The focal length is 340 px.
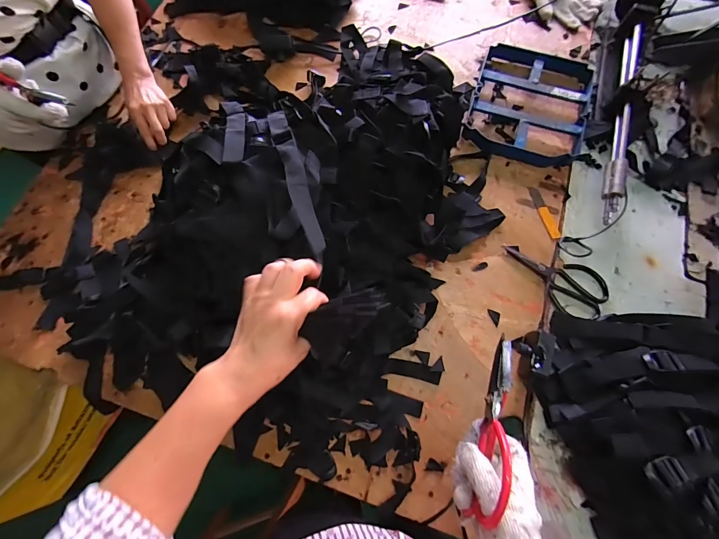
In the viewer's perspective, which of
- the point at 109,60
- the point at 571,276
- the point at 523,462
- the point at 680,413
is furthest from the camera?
the point at 109,60

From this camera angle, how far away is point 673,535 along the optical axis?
17.43 inches

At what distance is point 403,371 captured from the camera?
22.28 inches

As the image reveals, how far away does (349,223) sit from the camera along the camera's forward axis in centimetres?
51.1

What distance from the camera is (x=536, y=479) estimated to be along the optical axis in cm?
50.5

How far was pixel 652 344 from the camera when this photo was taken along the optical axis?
19.82 inches

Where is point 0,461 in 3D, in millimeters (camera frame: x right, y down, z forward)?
(-833, 447, 796)

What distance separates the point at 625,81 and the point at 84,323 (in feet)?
3.46

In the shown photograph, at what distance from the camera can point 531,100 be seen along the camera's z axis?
2.266 ft

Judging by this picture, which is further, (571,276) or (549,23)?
(549,23)

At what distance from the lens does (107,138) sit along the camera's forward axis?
686mm

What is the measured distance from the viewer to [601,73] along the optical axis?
2.290 ft

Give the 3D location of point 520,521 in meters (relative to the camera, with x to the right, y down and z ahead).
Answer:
(0.157, 0.245, 0.334)

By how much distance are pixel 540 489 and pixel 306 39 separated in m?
0.96

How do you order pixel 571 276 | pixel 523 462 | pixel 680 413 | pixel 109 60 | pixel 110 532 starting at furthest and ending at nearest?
pixel 109 60
pixel 571 276
pixel 680 413
pixel 523 462
pixel 110 532

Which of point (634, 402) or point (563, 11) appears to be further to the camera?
point (563, 11)

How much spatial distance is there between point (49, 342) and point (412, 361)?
620mm

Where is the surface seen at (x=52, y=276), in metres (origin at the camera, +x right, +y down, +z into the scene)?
(-0.551, 0.013, 0.615)

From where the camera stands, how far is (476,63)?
0.73 meters

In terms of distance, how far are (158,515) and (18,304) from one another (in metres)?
0.57

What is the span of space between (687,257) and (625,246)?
4.14 inches

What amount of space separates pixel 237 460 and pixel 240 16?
3.041ft
